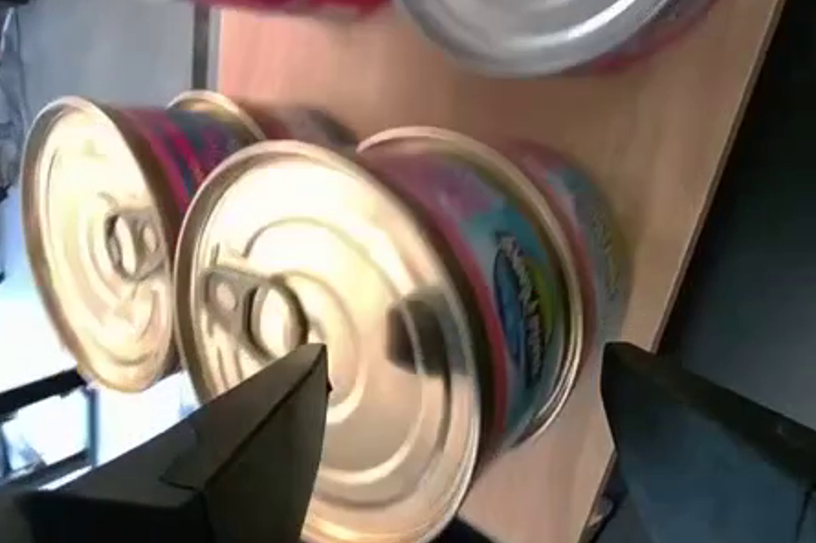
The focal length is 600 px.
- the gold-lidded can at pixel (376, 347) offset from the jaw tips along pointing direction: 0.3 in.
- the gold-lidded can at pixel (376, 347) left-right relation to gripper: Left.
